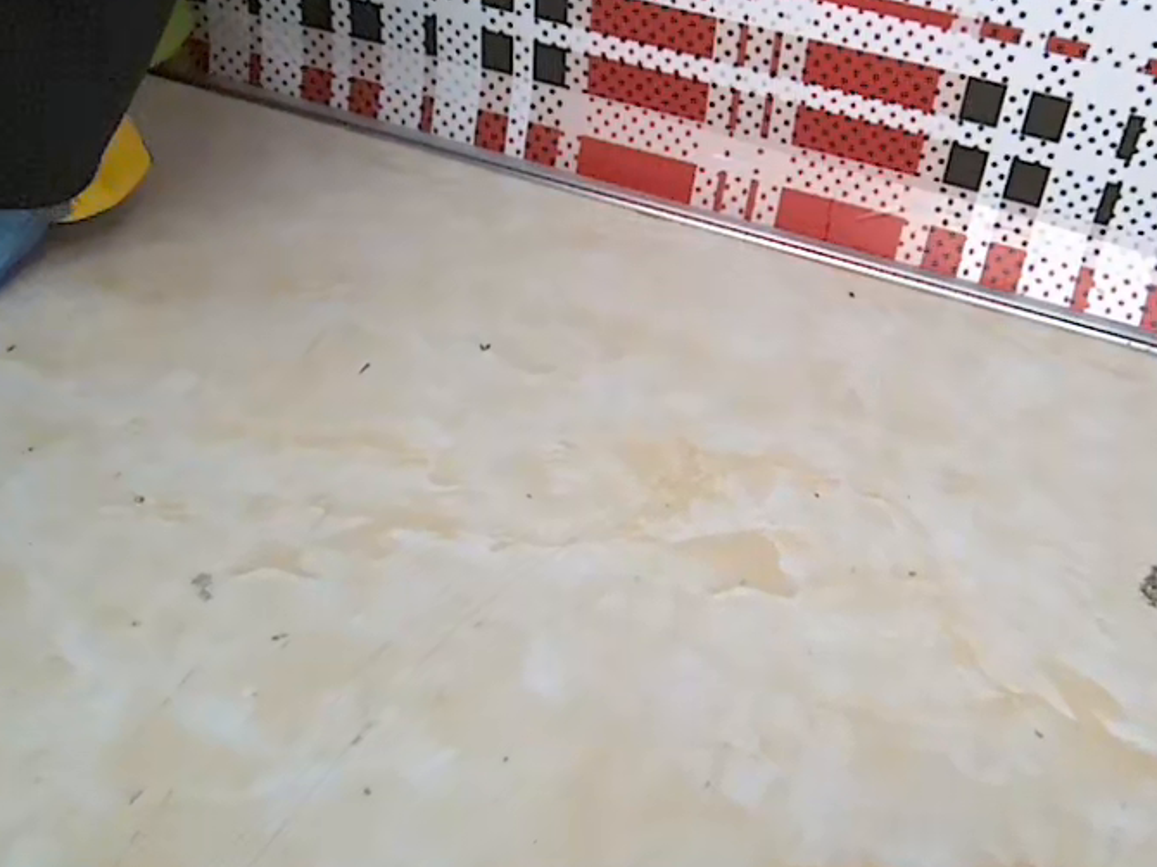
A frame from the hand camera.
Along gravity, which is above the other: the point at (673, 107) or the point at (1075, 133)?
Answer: Of the point at (673, 107) and the point at (1075, 133), the point at (1075, 133) is higher.
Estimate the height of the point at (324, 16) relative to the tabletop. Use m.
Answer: Relative to the tabletop, the height of the point at (324, 16) is 0.028m.
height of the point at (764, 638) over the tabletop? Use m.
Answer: Measured up from the tabletop, the point at (764, 638) is at 0.000m.
